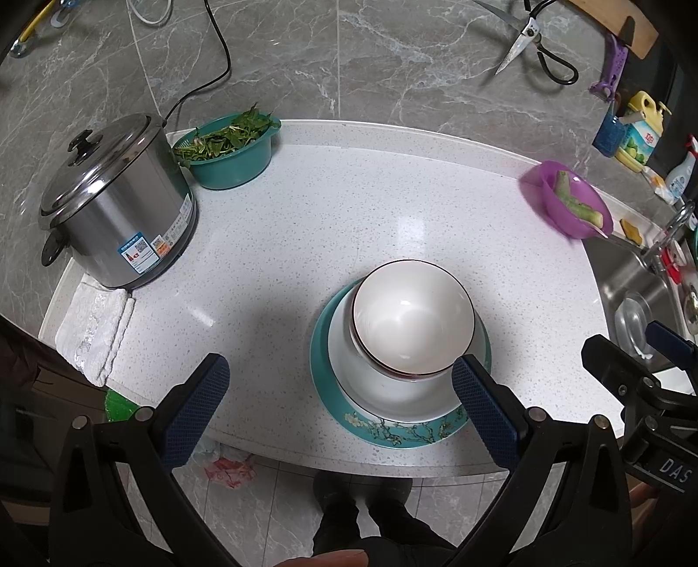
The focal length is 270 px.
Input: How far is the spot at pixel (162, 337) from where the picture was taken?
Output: 377 mm
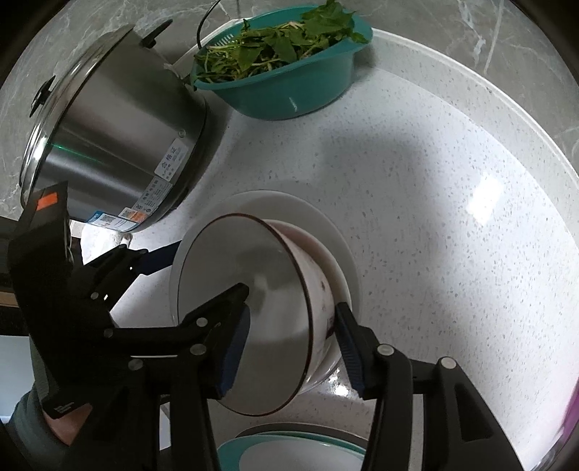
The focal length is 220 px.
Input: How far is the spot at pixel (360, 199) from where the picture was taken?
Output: 192 mm
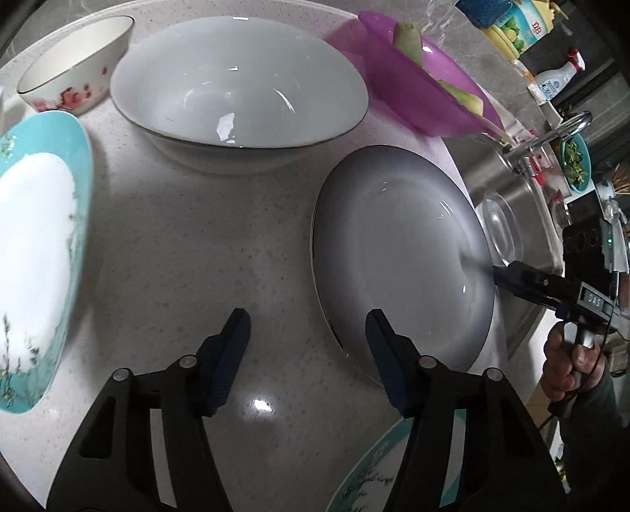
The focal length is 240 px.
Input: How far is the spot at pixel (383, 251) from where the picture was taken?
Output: 173 mm
